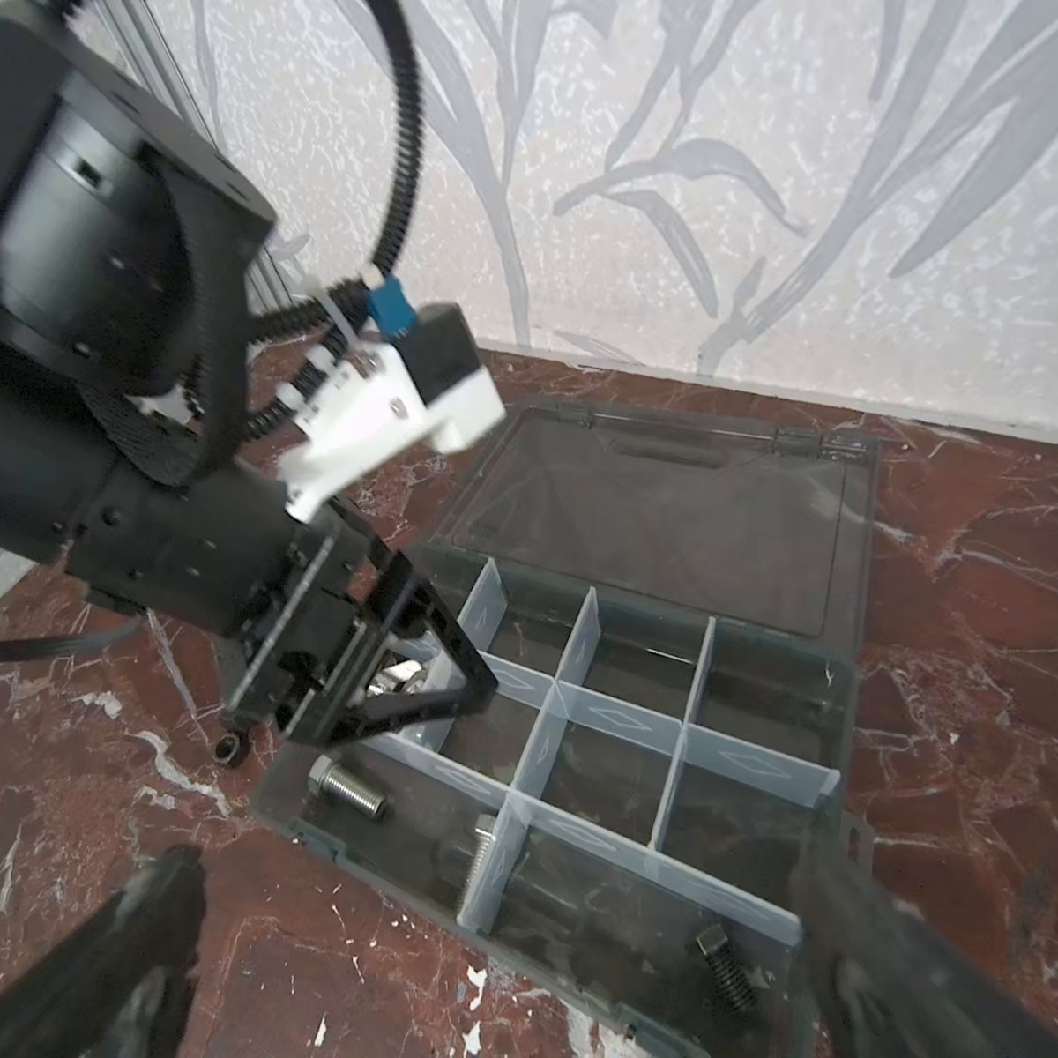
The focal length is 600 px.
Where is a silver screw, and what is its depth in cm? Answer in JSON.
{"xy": [335, 784], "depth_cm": 37.6}
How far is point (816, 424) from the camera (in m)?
0.484
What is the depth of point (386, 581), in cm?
20.7
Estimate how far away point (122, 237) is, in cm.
14.0
